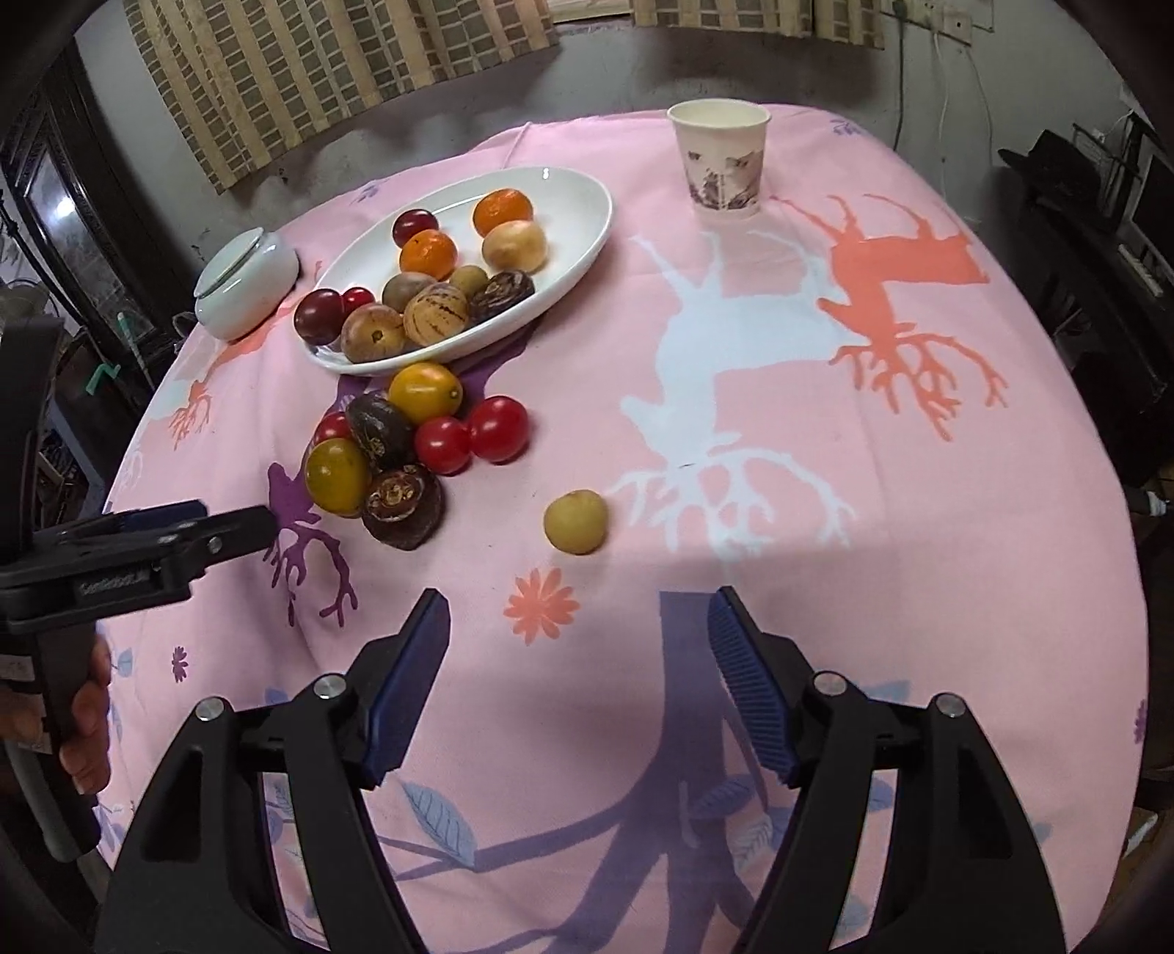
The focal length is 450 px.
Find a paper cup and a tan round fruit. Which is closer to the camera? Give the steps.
Paper cup: at (719, 133), depth ≈ 21.5 cm
Tan round fruit: at (577, 518), depth ≈ 18.1 cm
Comparison: 18.1 < 21.5
Closer to the camera: tan round fruit
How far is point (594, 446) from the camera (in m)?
0.218
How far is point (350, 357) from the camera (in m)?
0.243
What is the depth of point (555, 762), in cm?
15.3
